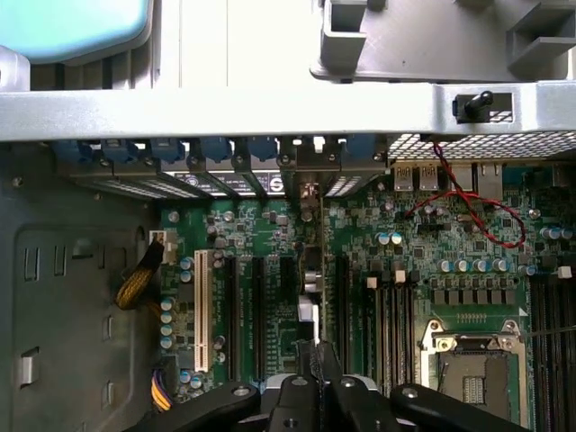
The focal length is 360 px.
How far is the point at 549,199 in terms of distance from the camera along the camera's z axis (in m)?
0.265

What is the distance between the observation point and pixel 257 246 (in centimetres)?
26.8

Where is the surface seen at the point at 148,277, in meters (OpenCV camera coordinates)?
(-0.080, 0.033, 0.202)

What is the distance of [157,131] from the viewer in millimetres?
118

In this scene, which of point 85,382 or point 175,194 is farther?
point 175,194

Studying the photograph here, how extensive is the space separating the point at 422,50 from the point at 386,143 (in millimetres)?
176

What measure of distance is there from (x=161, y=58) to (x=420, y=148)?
0.223 metres

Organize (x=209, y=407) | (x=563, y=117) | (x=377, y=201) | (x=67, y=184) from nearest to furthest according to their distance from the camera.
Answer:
(x=209, y=407), (x=563, y=117), (x=67, y=184), (x=377, y=201)

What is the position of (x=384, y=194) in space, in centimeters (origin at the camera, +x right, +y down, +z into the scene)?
(7.3, -1.9, 26.7)

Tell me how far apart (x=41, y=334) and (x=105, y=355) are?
0.197ft

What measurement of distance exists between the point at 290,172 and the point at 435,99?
0.070 metres

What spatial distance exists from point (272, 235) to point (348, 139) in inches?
5.35

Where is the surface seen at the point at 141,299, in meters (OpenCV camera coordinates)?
(-0.100, 0.055, 0.243)

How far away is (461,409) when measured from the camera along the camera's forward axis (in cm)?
8.3

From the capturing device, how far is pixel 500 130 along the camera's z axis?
11.7 centimetres

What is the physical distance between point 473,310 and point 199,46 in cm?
30.2

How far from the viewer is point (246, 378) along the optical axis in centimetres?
26.2

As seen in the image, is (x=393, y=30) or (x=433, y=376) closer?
(x=433, y=376)

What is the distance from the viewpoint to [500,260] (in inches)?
10.06

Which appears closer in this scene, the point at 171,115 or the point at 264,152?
the point at 171,115

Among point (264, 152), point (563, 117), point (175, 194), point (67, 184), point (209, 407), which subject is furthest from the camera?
point (175, 194)

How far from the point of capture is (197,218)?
10.63 inches

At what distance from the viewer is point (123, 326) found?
22.6cm
